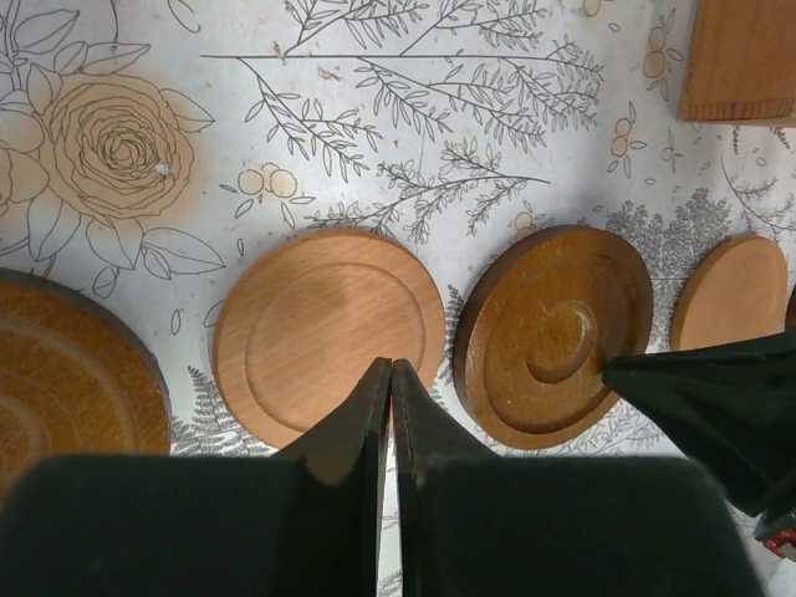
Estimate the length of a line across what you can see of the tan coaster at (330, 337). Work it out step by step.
Physical size: about 8.5 cm
Edges: (214, 373), (433, 282)
Size in the image = sqrt((433 - 214)^2 + (373 - 282)^2) = 237 px
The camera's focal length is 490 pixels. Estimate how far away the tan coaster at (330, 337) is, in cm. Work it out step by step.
Distance = focal length * physical size / size in the image = 490 * 8.5 / 237 = 17.6 cm
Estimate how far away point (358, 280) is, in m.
0.18
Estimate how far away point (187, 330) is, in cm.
16.4
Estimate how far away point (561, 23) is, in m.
0.18
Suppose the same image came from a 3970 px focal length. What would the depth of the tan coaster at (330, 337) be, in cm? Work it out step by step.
Distance = focal length * physical size / size in the image = 3970 * 8.5 / 237 = 142.4 cm
